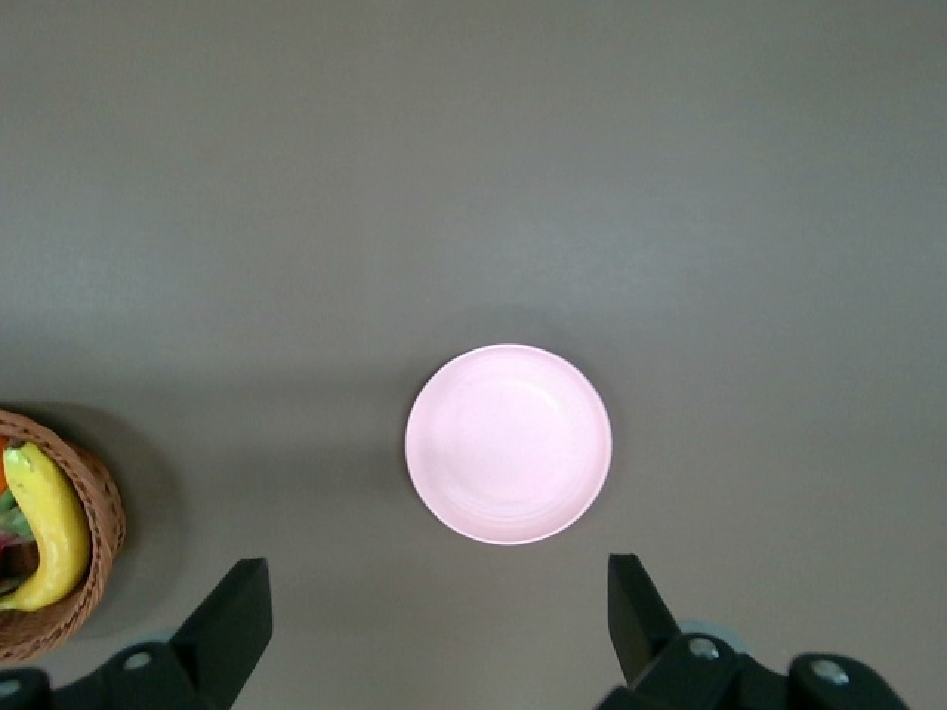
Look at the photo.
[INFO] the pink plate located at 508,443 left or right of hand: right
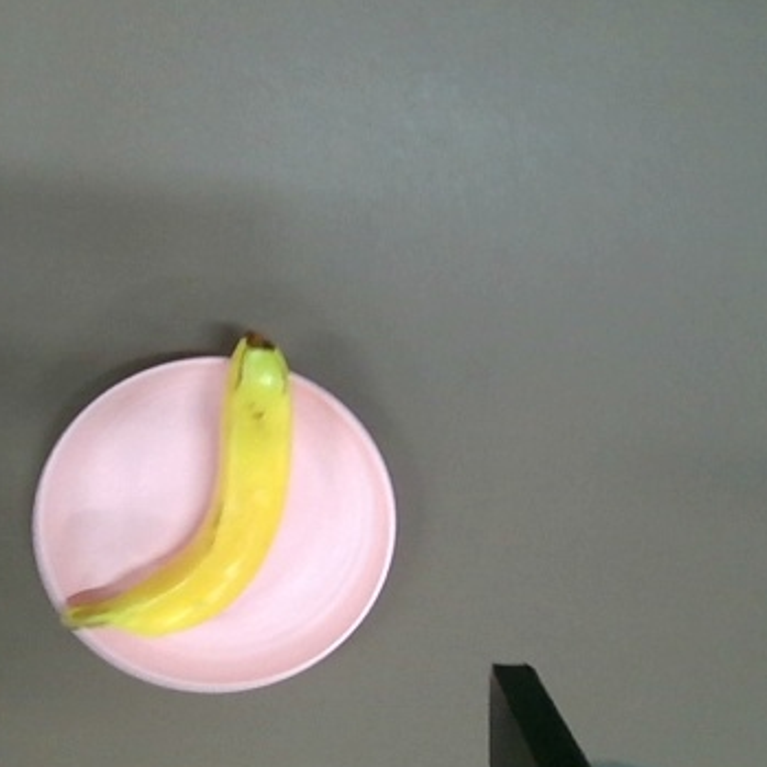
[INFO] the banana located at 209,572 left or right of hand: left
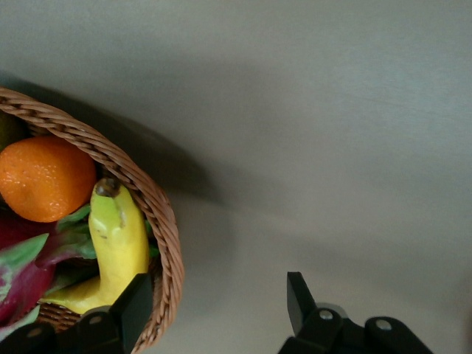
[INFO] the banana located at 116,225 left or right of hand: left
